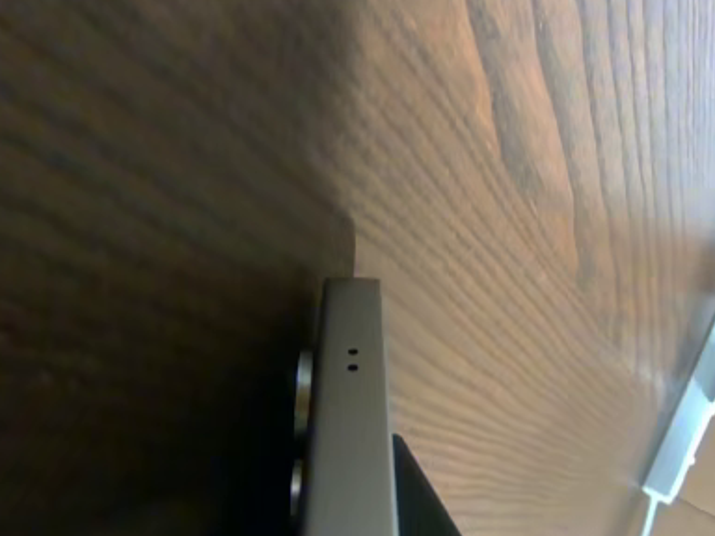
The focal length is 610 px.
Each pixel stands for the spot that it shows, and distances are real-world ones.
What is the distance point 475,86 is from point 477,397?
85 mm

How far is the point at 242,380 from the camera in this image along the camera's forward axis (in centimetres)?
8.5

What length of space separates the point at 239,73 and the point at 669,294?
13.33 inches

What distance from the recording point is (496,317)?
15.1 cm

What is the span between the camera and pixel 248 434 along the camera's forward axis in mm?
89

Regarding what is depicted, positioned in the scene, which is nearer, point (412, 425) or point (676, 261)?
point (412, 425)

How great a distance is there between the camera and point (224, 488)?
0.089 meters

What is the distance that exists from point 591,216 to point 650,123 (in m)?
0.047

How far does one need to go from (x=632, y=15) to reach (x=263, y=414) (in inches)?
5.41

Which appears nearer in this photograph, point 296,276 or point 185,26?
point 185,26

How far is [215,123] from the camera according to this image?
67 millimetres

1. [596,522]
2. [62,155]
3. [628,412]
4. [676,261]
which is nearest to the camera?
[62,155]

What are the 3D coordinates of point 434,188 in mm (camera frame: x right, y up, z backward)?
(14, 14, -108)

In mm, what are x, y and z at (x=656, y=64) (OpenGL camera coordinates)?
(91, 62, -185)

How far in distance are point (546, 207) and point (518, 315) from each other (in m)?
0.030

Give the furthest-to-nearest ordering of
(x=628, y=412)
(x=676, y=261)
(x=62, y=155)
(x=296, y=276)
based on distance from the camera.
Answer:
(x=628, y=412) > (x=676, y=261) > (x=296, y=276) > (x=62, y=155)

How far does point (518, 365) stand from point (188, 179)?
13.5 cm

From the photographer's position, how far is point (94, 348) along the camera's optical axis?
0.209 ft

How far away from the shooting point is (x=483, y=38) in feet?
0.341

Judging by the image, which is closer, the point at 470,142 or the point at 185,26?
the point at 185,26

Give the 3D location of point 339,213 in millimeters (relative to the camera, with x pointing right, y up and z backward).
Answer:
(-3, 8, -89)

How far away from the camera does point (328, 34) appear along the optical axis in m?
0.075

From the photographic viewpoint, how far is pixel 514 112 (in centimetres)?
12.3
